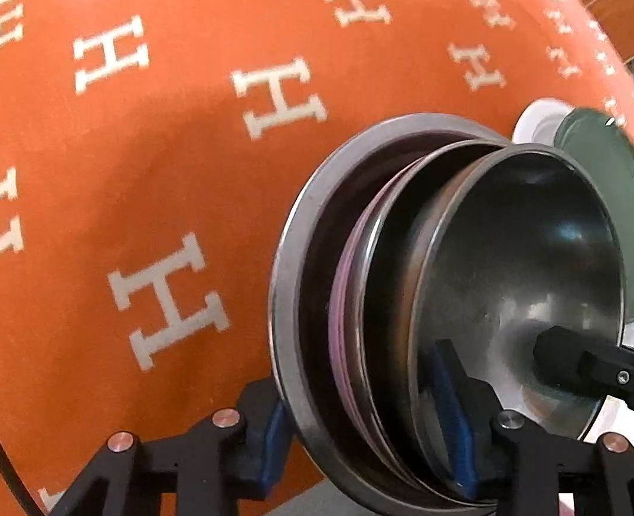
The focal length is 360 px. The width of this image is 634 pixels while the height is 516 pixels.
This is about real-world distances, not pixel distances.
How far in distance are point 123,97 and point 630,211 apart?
379 mm

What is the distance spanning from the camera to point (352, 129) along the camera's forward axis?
19.6 centimetres

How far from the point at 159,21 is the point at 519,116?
0.28m

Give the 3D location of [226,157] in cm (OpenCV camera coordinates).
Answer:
(-4.5, -4.9, 17.2)

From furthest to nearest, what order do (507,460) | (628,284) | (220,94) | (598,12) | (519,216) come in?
1. (598,12)
2. (628,284)
3. (220,94)
4. (519,216)
5. (507,460)

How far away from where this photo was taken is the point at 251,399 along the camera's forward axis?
0.293ft

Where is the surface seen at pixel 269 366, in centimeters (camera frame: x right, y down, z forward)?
(-2.2, 4.8, 15.8)

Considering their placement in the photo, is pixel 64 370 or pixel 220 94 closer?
pixel 64 370

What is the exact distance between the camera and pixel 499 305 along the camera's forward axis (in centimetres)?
13.2

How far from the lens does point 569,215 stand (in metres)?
0.11

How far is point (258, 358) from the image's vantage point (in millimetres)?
157

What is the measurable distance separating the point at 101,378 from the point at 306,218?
0.12 meters

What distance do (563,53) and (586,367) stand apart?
40.3cm

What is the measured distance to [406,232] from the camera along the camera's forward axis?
0.293ft

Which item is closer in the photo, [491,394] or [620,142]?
[491,394]

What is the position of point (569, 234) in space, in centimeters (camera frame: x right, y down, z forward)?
(9.8, -1.0, 11.7)

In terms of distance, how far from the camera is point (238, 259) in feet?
0.54

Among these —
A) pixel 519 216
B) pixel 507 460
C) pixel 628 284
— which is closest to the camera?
pixel 507 460

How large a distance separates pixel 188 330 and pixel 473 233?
0.12m

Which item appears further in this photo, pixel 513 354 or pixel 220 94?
pixel 220 94

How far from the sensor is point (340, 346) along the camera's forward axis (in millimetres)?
90

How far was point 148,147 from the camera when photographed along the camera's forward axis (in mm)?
161

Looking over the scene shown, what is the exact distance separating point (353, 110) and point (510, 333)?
14.7 centimetres
